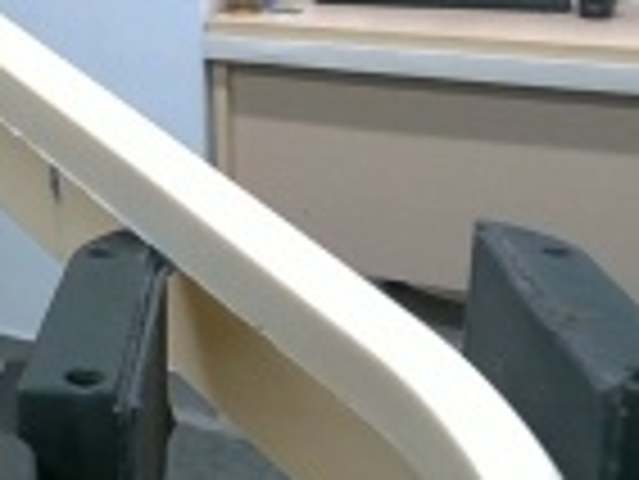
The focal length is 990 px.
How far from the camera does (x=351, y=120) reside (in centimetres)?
155.1

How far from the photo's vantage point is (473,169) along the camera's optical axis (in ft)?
4.976

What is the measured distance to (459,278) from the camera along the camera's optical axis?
1601mm

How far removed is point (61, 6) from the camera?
1.614 metres

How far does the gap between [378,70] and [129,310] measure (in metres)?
1.440

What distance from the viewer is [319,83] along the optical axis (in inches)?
60.81

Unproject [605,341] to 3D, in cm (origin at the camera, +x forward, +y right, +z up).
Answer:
(7.9, 2.2, -0.8)

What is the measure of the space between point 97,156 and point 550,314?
0.041 meters

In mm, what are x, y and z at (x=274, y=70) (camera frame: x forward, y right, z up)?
(1563, -75, 269)

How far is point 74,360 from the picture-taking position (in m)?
0.072

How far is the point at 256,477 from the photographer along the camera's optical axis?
5.403ft

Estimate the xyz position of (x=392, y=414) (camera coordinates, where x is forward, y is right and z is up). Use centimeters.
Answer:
(7.1, 0.5, -1.2)

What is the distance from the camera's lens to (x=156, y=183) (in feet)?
0.271

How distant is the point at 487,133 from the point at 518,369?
142.4 cm

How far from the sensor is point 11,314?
1.913m
